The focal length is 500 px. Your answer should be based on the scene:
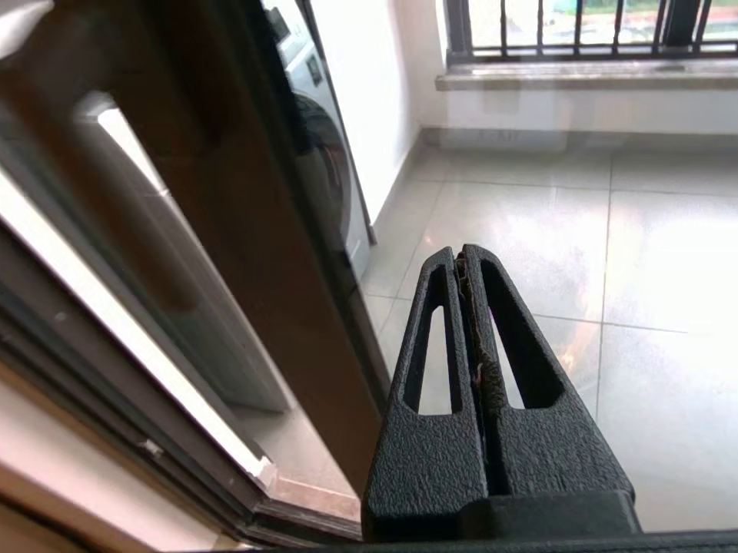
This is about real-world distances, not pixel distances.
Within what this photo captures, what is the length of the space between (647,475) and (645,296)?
0.507m

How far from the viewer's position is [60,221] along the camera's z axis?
682mm

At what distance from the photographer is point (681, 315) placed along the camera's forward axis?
4.023 feet

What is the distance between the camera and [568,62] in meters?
1.686

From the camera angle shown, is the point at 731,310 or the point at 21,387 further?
the point at 731,310

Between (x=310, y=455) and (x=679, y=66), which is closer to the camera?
(x=310, y=455)

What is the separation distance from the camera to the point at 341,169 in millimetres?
1273

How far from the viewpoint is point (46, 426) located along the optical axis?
2.340 ft

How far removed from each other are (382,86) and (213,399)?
1.120 m

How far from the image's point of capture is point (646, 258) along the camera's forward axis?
1380mm

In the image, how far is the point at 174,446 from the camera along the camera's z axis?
878 mm

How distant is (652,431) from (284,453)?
87.3 cm

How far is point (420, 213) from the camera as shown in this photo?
69.25 inches

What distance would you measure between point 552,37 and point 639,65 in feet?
1.040

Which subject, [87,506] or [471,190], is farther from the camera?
[471,190]

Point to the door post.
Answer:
[232,191]

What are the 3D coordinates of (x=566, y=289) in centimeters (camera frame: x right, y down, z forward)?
(56.9, 3.7, 137.9)

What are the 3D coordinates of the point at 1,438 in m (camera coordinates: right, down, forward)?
(-0.456, 0.202, 0.657)
